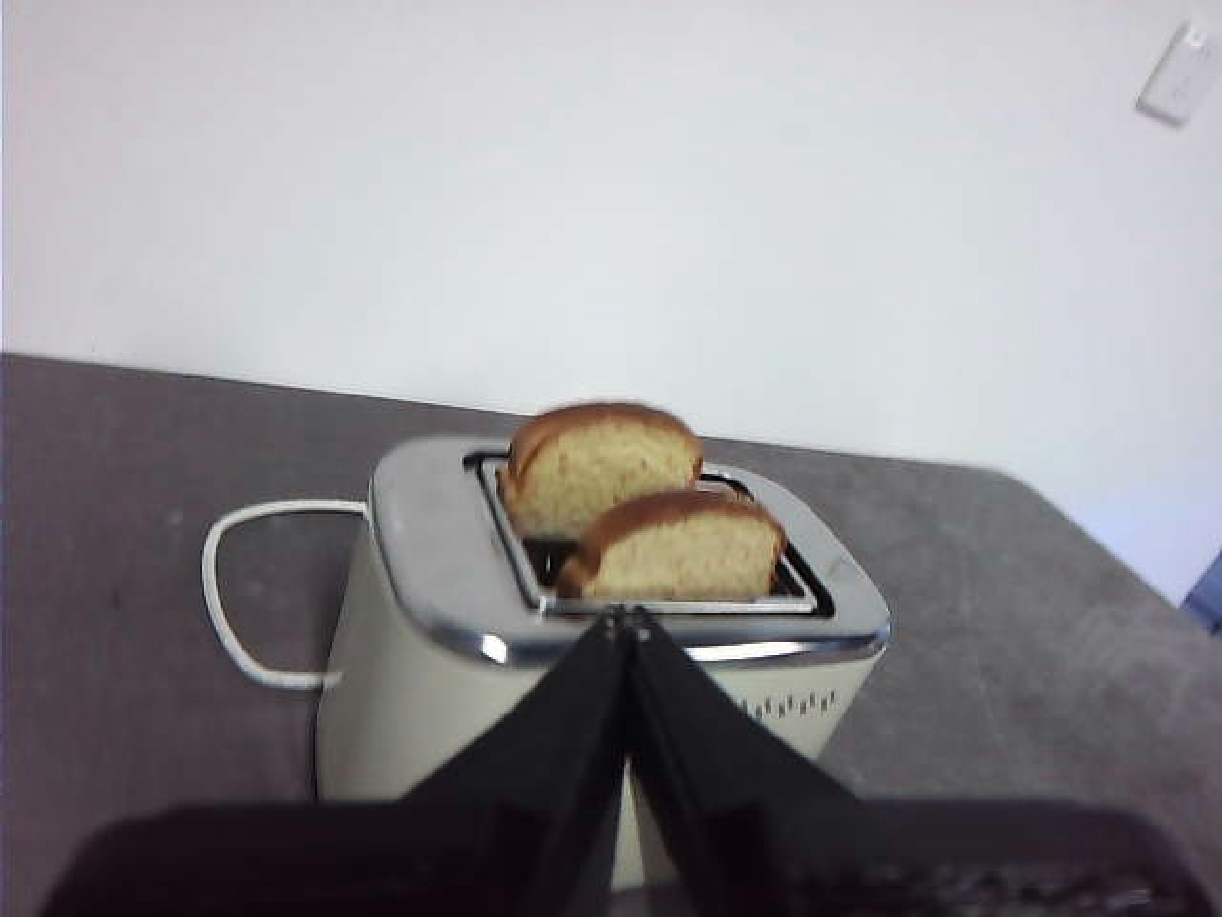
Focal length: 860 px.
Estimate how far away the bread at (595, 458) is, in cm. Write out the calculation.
Real span ≈ 9.6 cm
Edges: (502, 501), (678, 422)
Apparent span = √((678 − 502)² + (501 − 422)²) = 193 px
Depth = focal length × real span ÷ apparent span = 860 × 9.6 ÷ 193 = 42.8 cm
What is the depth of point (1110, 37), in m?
0.900
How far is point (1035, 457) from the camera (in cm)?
125.9
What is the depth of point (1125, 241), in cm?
107.5
